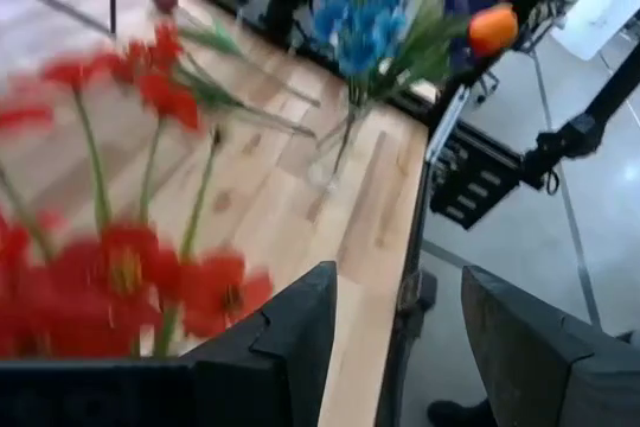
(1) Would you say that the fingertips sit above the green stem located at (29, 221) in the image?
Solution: no
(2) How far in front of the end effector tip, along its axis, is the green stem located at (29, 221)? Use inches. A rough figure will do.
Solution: about 9 inches
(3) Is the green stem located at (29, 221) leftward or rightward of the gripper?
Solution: left
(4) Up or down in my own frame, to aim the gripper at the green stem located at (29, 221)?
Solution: down
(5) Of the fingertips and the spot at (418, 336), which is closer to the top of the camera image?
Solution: the fingertips
